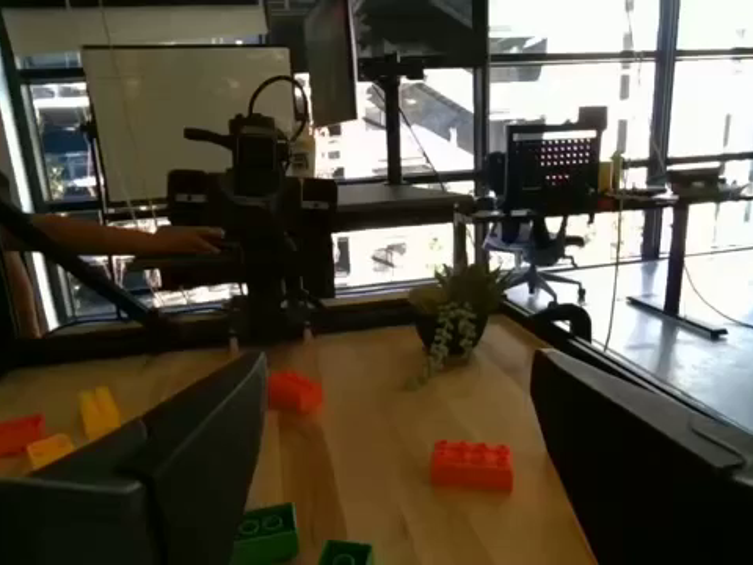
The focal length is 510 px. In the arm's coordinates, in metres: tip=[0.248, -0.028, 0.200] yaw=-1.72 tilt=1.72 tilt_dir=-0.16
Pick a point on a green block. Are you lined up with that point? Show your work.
Green block: pixel (269, 528)
Going straight down, the gripper lands: below the image
Error right in the image ≈ -0.078 m
Error up in the image ≈ 0.199 m
Image right, in the arm's axes = (cos(yaw), sin(yaw)) = (cos(-1.72), sin(-1.72)) = (-0.149, -0.989)
Image up, in the arm's axes = (-sin(yaw), cos(yaw)) = (0.989, -0.149)
Move = error right * image right + error up * image up = -0.078 * (-0.149, -0.989) + 0.199 * (0.989, -0.149) = (0.208, 0.047) m
New position = tip + move = (0.248, -0.028) + (0.208, 0.047) = (0.456, 0.019) m
Distance to move = sqrt(0.208^2 + 0.047^2) = 0.213 m
Lined up (within 0.02 m)? 0.213 >= 0.02, so no
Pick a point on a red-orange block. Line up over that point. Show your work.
Red-orange block: pixel (469, 465)
Going straight down, the gripper lands: below the image
Error right in the image ≈ 0.070 m
Error up in the image ≈ 0.259 m
Image right, in the arm's axes = (cos(yaw), sin(yaw)) = (cos(-1.72), sin(-1.72)) = (-0.149, -0.989)
Image up, in the arm's axes = (-sin(yaw), cos(yaw)) = (0.989, -0.149)
Move = error right * image right + error up * image up = 0.070 * (-0.149, -0.989) + 0.259 * (0.989, -0.149) = (0.246, -0.108) m
New position = tip + move = (0.248, -0.028) + (0.246, -0.108) = (0.494, -0.136) m
Distance to move = sqrt(0.246^2 + (-0.108)^2) = 0.269 m
Already lined up (within 0.02 m)? 0.269 >= 0.02, so no
